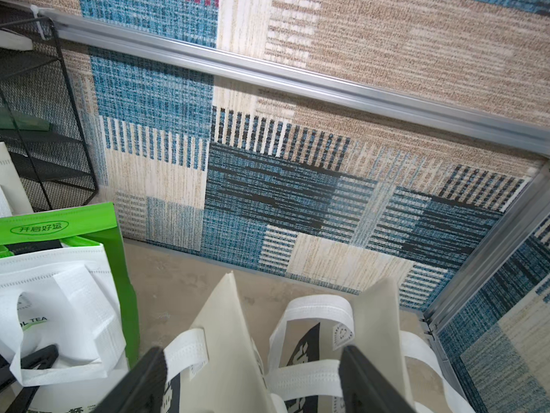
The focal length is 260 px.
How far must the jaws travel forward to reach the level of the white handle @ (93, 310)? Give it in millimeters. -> 118 mm
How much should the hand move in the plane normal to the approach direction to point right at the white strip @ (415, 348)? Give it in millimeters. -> 140 mm right and 109 mm down
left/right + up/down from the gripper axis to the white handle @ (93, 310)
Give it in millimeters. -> 151 mm left and 94 mm down
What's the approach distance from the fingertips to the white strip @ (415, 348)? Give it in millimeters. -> 93 mm
